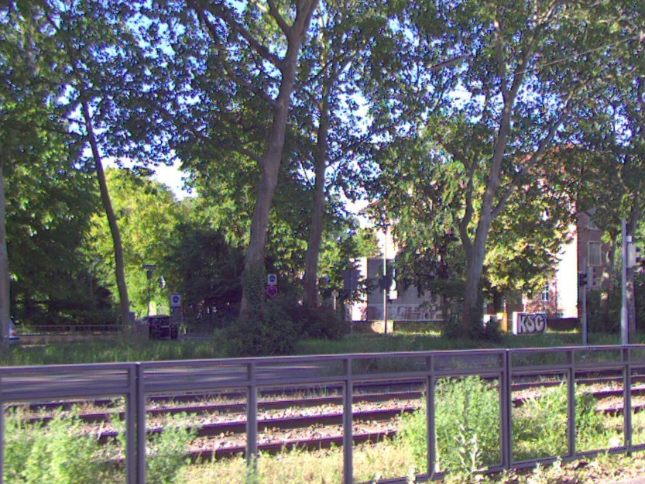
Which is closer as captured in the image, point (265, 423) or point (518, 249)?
point (265, 423)

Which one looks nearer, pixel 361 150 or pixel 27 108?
pixel 27 108

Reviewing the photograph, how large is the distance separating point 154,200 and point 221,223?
12.2m

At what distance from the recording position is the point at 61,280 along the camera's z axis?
3624 centimetres

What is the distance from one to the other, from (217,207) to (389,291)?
35383mm

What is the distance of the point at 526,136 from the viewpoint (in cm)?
3629

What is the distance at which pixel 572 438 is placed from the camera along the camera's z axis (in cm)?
683

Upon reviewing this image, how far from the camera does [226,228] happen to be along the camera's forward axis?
187 feet

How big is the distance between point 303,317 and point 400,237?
32680mm

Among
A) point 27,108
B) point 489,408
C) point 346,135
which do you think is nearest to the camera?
point 489,408

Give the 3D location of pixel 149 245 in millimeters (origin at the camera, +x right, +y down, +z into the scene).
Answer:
(-13014, 248, 56766)

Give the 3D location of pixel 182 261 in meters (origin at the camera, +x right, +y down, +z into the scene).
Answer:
(-10.07, 1.33, 54.19)

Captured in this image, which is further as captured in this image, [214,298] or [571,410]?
[214,298]

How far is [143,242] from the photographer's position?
5656cm

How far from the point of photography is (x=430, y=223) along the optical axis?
61.3 metres

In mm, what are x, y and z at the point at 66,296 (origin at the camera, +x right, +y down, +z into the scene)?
(-12883, 2610, 37781)

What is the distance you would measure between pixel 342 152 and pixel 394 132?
16.6ft

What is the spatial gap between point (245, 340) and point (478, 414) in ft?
55.1

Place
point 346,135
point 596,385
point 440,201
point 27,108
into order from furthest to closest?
1. point 440,201
2. point 346,135
3. point 27,108
4. point 596,385

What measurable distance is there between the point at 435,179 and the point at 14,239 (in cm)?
4145

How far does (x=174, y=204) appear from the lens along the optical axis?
2409 inches

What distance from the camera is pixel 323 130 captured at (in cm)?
3060

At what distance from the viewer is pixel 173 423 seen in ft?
31.9
